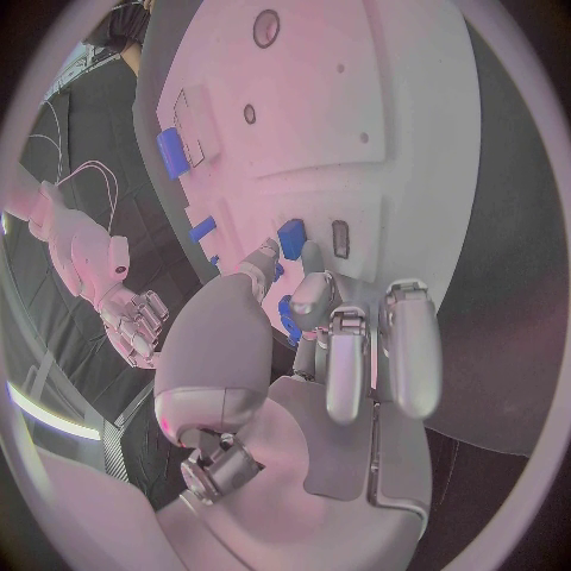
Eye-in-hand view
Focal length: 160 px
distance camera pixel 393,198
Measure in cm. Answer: 7.5 cm
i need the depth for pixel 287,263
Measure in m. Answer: 0.174 m
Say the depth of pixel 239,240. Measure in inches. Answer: 8.1 in
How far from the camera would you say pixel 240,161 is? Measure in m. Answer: 0.127 m
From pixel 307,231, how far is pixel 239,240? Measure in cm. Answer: 11.8 cm
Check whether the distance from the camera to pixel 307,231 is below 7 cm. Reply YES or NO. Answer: NO
